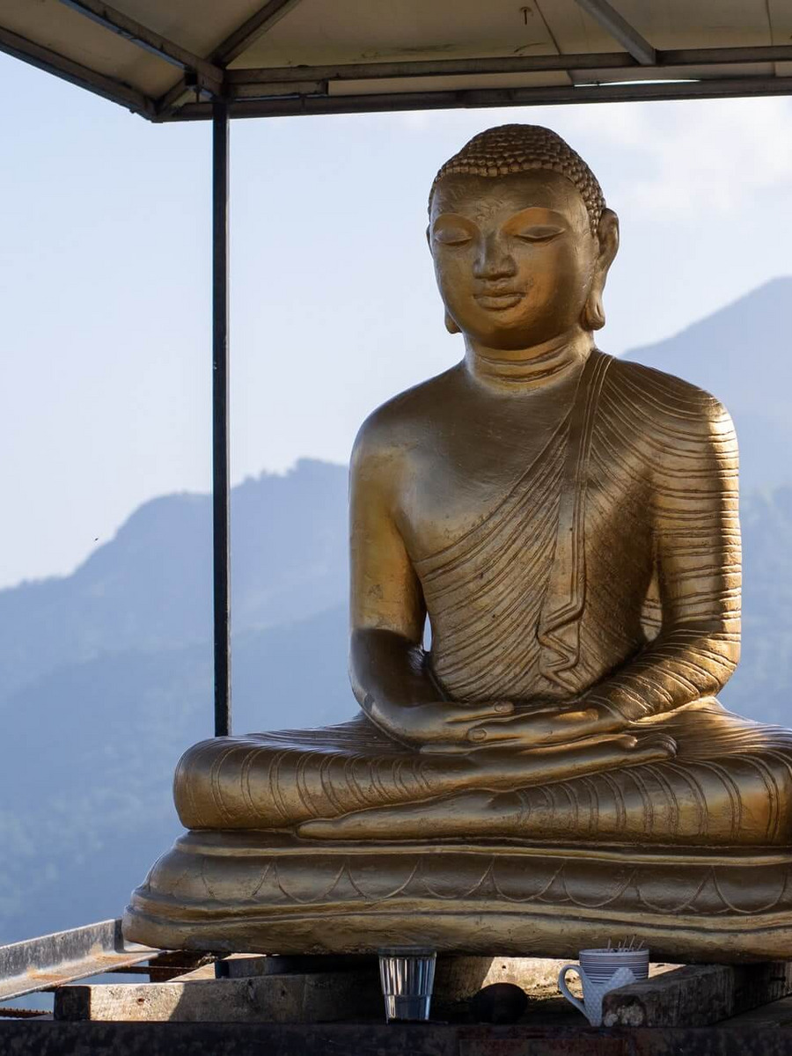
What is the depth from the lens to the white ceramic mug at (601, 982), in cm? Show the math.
Edges: (647, 949), (583, 1015)
Physical size across the line of sight ≈ 17.5 cm
Apparent size = sqrt((647 - 583)^2 + (1015 - 949)^2) = 92 px
Focal length ≈ 2090 px
Depth = focal length * physical size / apparent size = 2090 * 17.5 / 92 = 397.6 cm
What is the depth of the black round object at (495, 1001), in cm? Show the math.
Edges: (468, 1003), (529, 1003)
Physical size across the line of sight ≈ 12.2 cm
Apparent size = 529 - 468 = 61 px
Depth = focal length * physical size / apparent size = 2090 * 12.2 / 61 = 418.0 cm
